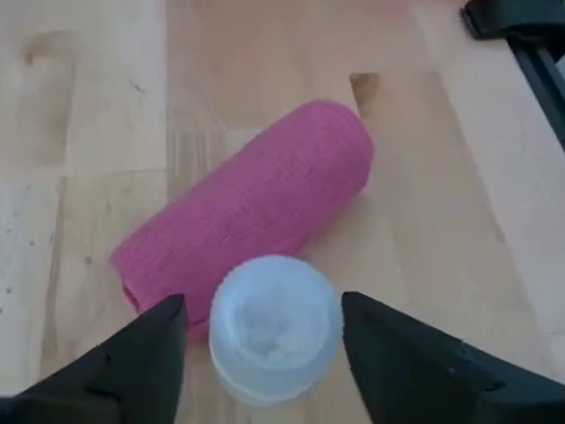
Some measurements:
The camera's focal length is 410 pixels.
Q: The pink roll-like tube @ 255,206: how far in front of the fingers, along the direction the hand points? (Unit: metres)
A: The forward offset of the pink roll-like tube @ 255,206 from the gripper's fingertips along the tool axis is 0.036 m.
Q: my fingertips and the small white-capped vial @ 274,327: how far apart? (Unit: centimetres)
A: From the fingertips, the distance to the small white-capped vial @ 274,327 comes to 1.2 cm.
